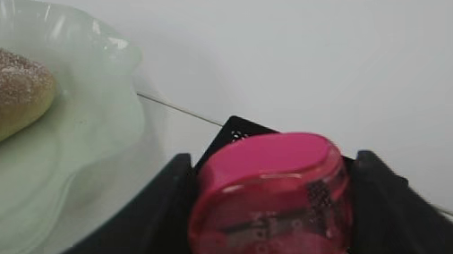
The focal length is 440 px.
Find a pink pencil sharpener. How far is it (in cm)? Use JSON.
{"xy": [271, 207], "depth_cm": 10.3}
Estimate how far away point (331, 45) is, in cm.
38.3
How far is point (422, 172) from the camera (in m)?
0.288
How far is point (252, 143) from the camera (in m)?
0.110
